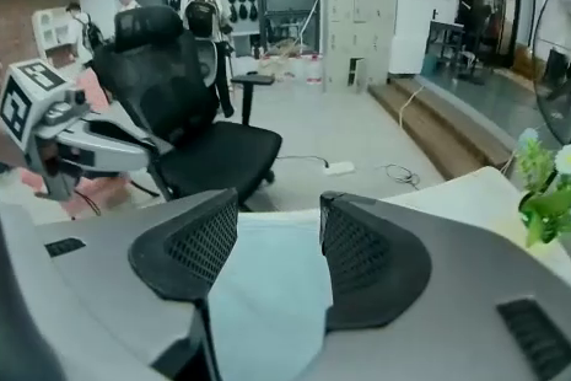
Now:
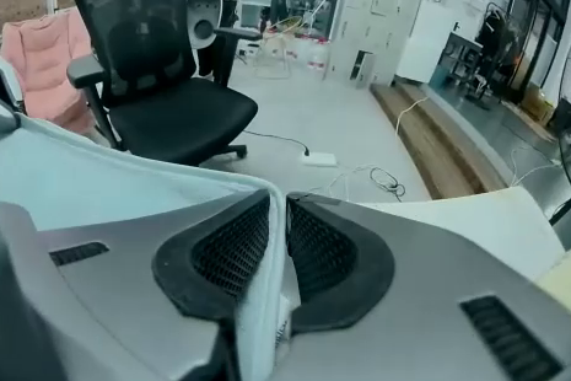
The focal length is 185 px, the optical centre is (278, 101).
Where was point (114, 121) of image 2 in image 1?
[166, 177]
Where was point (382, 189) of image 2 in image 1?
[399, 182]
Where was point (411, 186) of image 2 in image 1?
[424, 173]
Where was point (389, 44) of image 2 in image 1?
[377, 46]
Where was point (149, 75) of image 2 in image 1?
[178, 128]
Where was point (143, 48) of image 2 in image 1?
[172, 107]
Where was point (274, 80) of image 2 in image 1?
[279, 102]
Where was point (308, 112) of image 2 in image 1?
[318, 127]
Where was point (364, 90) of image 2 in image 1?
[363, 93]
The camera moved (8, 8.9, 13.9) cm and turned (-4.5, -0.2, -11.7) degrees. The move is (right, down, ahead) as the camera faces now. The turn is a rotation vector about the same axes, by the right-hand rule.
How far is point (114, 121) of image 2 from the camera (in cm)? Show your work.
Match in image 1: (166, 177)
Lens distortion: too large to triangulate
Estimated depth: about 56.1 cm
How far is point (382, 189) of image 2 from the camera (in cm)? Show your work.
Match in image 1: (399, 182)
Lens distortion: too large to triangulate
Estimated depth: about 99.7 cm
